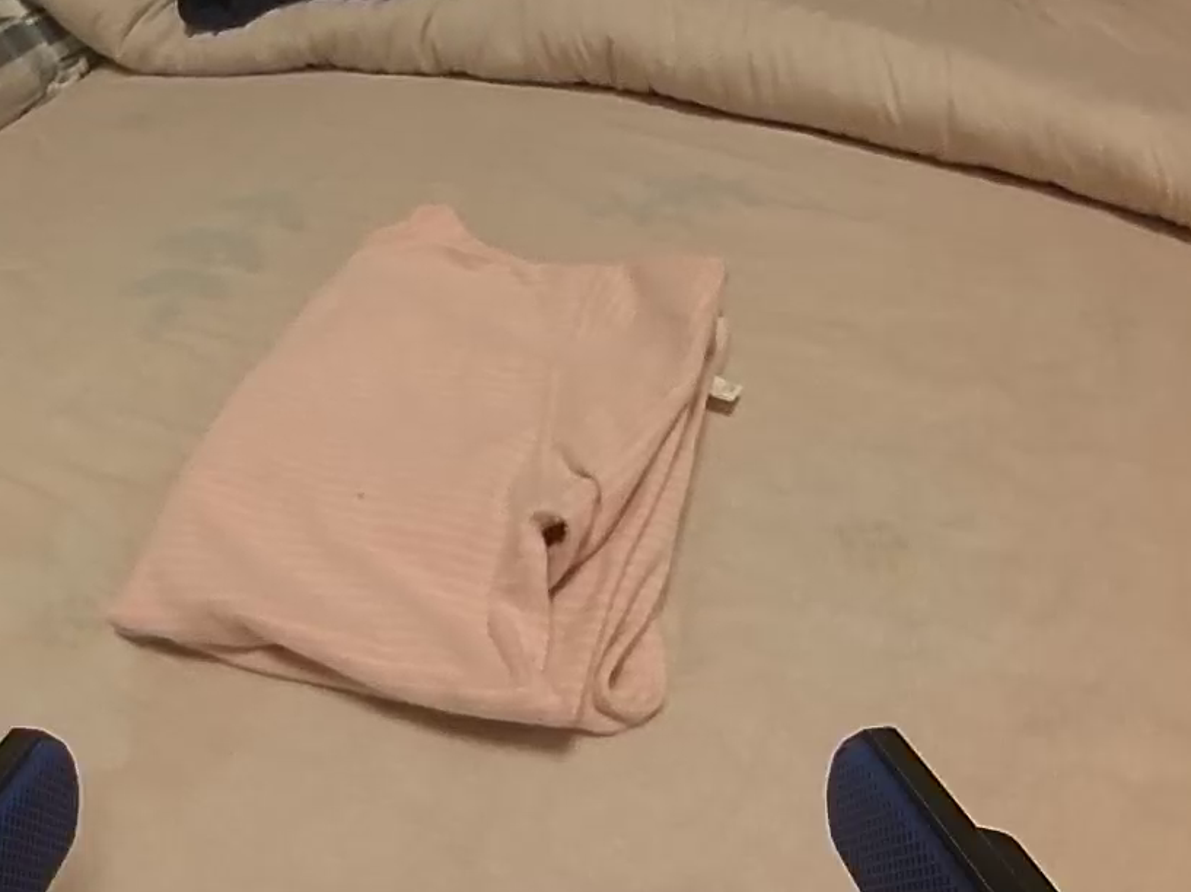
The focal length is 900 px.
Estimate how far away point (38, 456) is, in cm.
36.2
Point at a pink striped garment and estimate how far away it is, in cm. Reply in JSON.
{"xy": [451, 500], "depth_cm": 29.1}
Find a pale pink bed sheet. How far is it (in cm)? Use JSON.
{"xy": [975, 646], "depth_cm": 25.4}
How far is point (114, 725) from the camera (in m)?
0.26
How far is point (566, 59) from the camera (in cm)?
57.3
